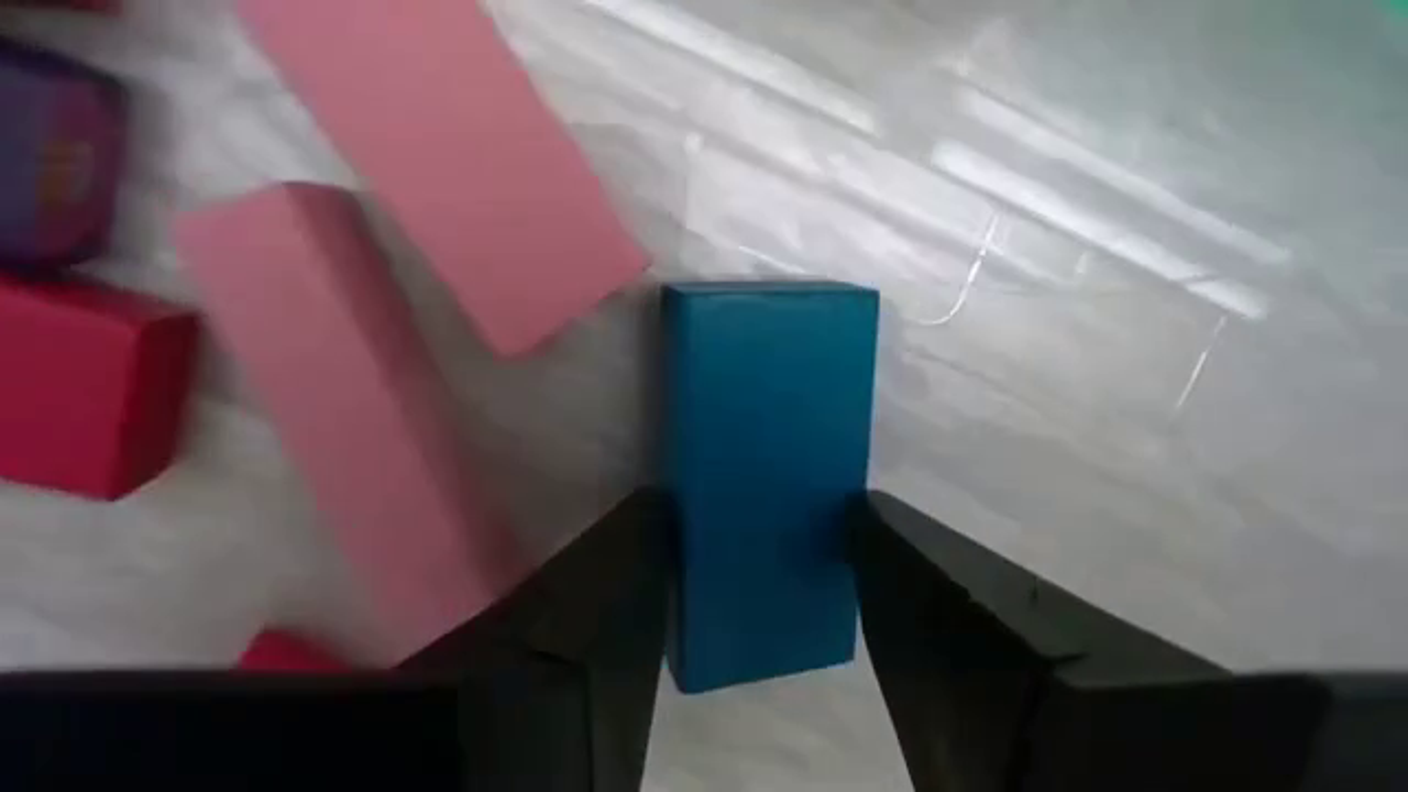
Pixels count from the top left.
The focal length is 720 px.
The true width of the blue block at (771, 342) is 0.029 m.
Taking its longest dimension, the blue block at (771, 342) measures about 0.057 m.
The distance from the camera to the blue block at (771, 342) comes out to 0.097 m.
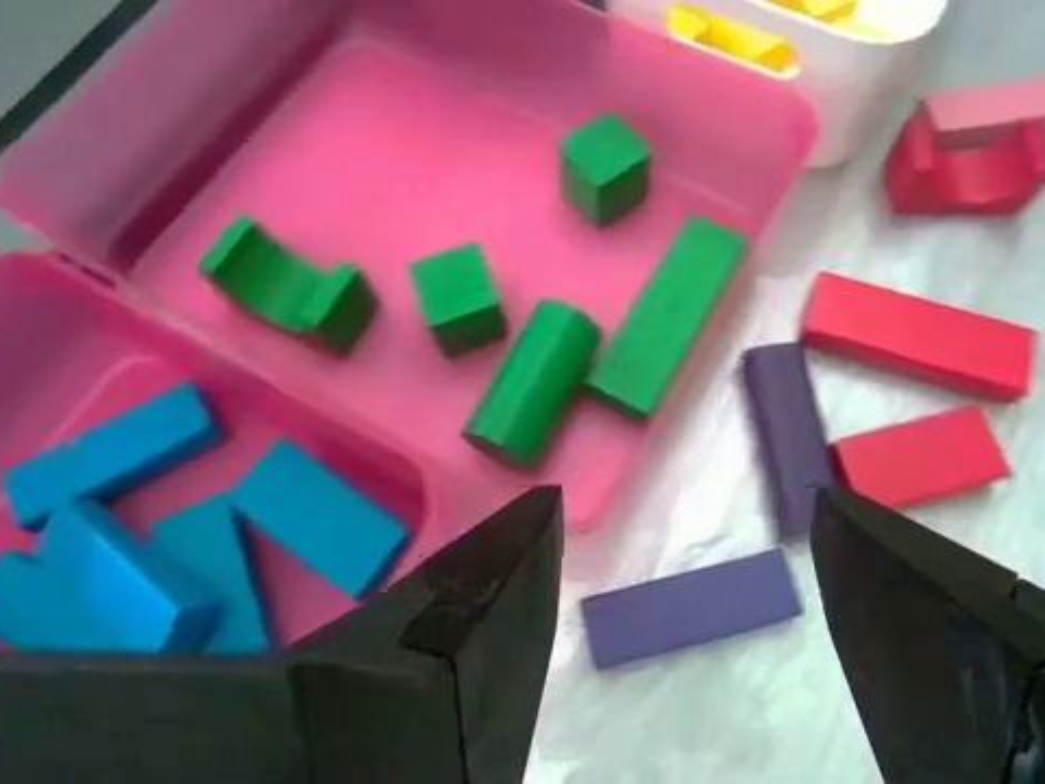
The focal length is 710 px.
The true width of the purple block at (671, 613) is 0.023 m.
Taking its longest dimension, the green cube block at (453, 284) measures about 0.040 m.
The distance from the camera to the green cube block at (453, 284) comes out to 0.273 m.
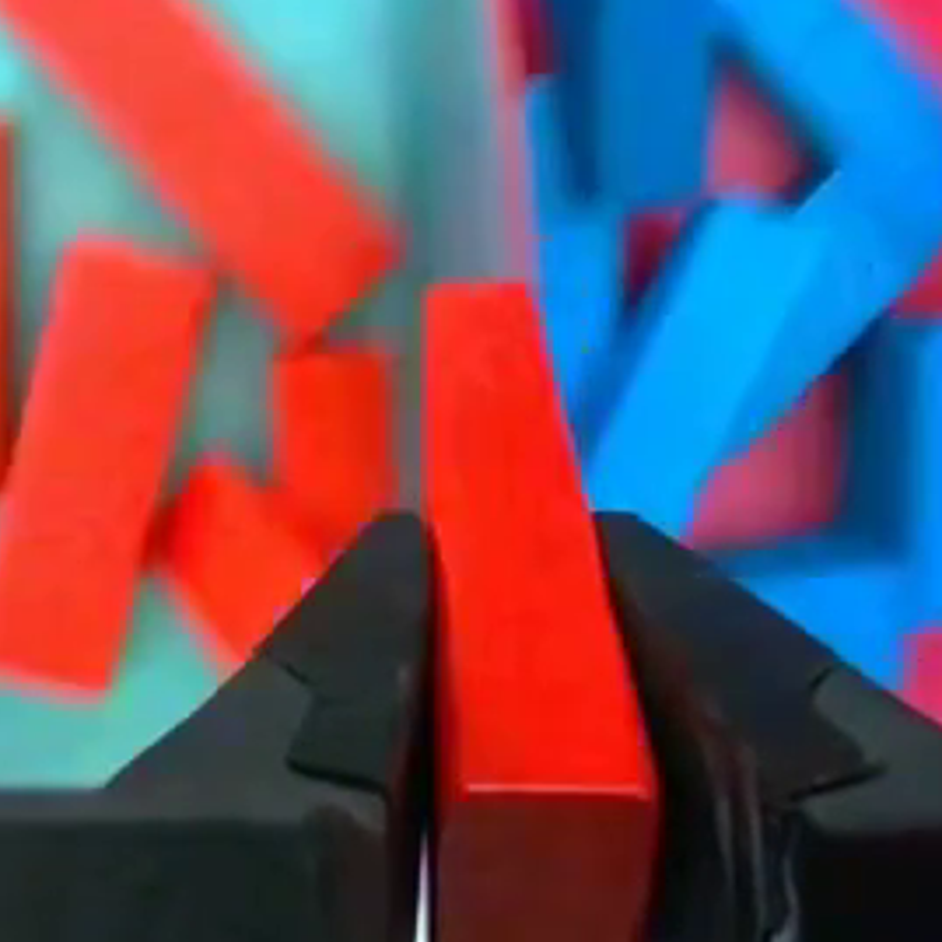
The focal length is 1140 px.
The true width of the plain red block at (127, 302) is 0.029 m.
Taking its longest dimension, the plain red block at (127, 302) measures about 0.089 m.
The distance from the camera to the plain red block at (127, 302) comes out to 0.222 m.
